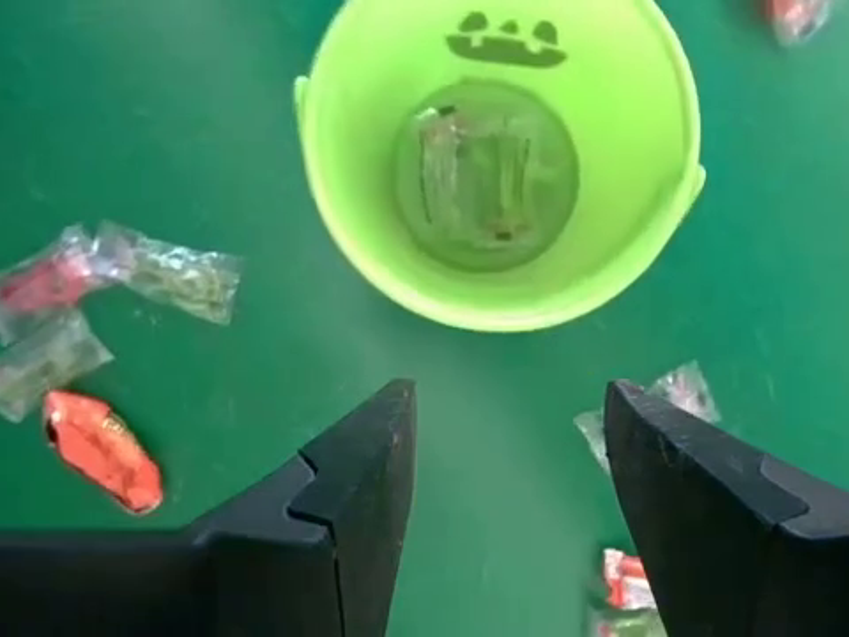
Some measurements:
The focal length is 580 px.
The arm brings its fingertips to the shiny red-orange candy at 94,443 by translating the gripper 0.22 m left, 0.12 m down and 0.17 m forward.
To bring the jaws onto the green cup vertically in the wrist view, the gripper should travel 0.04 m up.
